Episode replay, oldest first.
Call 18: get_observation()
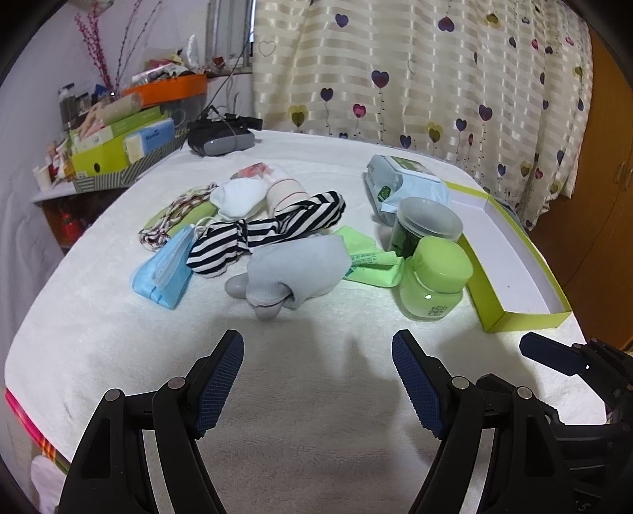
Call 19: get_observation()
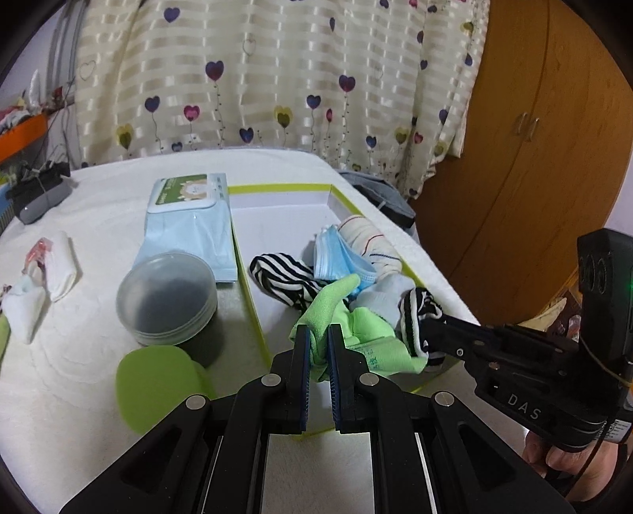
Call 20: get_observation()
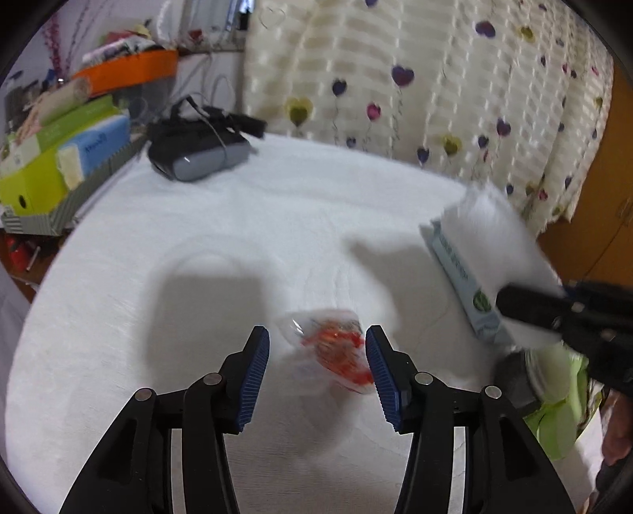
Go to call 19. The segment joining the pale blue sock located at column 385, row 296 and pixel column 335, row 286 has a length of 1.8 inches.
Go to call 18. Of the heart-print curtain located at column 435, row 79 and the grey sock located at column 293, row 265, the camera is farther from the heart-print curtain.
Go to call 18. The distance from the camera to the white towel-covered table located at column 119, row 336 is 6.0 inches.
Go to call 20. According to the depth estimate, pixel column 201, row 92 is 18.7 inches from the camera.
